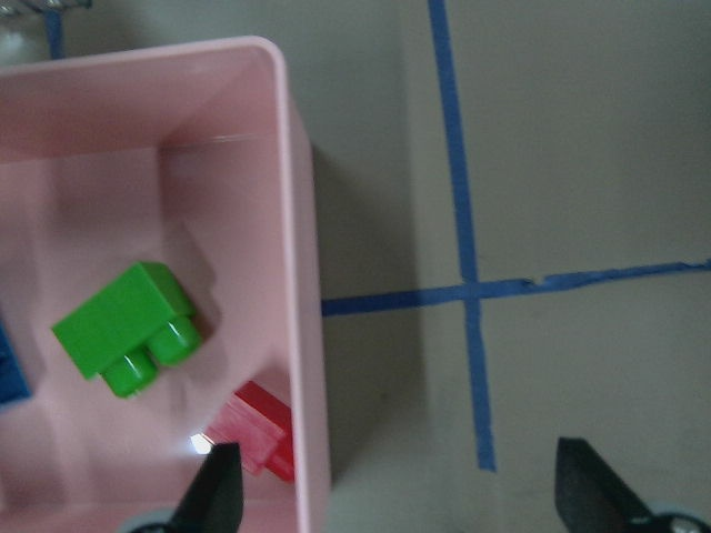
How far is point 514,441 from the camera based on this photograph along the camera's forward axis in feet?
0.96

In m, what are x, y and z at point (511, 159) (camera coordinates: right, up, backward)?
(0.090, 0.063, -0.298)

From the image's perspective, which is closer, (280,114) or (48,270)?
(280,114)

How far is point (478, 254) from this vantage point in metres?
0.30

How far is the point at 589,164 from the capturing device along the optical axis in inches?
11.57

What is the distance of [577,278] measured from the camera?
293mm

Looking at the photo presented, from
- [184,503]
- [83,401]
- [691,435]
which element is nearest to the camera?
[184,503]

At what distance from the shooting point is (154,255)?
31.6 cm

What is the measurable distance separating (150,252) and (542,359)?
242 mm

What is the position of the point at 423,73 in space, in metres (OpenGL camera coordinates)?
(0.040, 0.115, -0.304)

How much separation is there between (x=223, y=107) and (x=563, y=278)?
20.9cm

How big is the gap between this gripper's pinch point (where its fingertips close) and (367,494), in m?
0.16

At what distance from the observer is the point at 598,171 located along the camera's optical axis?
0.29 m

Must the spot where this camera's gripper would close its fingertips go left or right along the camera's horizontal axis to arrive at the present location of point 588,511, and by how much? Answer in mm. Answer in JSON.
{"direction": "right", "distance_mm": 44}

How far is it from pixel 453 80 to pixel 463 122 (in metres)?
0.03

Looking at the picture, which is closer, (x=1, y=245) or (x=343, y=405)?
(x=343, y=405)

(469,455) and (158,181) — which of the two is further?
(158,181)

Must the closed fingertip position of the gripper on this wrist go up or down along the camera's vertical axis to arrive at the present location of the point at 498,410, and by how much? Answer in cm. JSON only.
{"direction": "down", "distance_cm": 2.3}

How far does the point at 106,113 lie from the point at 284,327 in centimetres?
15.0

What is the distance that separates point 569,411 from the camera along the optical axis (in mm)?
291

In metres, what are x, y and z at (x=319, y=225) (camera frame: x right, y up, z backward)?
(-0.022, 0.025, -0.307)

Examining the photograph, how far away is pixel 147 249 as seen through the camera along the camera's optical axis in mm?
317

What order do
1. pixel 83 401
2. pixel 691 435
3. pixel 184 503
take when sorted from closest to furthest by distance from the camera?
1. pixel 184 503
2. pixel 691 435
3. pixel 83 401

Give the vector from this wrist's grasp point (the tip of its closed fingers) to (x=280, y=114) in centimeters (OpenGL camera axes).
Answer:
(-4.3, 12.0, -4.9)

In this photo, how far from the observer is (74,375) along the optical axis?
319 mm

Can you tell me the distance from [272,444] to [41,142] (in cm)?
21.9
